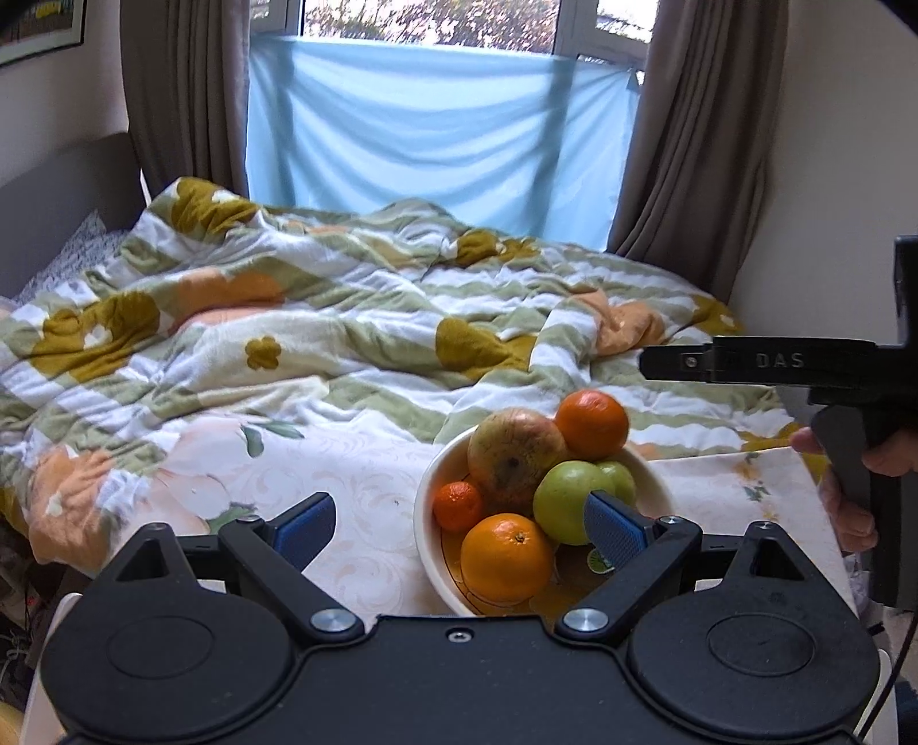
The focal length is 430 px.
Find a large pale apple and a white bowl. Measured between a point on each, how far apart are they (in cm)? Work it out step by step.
Large pale apple: pixel (514, 446), depth ≈ 27.7 cm
White bowl: pixel (451, 466), depth ≈ 30.7 cm
Difference in the image plane ≈ 4.6 cm
Depth difference = 30.7 - 27.7 = 3.0 cm
Total distance = √(difference in the image plane² + depth difference²) = √(4.6² + 3.0²) = 5.5 cm
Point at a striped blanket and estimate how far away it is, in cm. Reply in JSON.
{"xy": [237, 324], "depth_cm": 67.4}
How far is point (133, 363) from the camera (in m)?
0.66
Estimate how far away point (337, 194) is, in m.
1.33
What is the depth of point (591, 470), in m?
0.25
